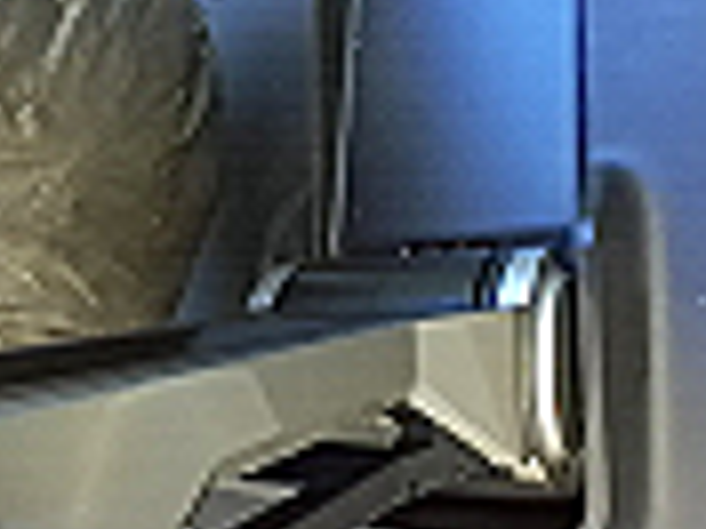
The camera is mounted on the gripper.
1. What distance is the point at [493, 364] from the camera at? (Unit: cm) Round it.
32 cm
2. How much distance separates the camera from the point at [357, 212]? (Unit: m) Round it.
0.48 m
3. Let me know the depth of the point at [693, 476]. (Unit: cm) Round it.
35 cm
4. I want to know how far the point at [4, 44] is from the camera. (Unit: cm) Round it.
32 cm
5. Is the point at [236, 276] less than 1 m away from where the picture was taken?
Yes
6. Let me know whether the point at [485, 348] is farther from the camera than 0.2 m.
Yes
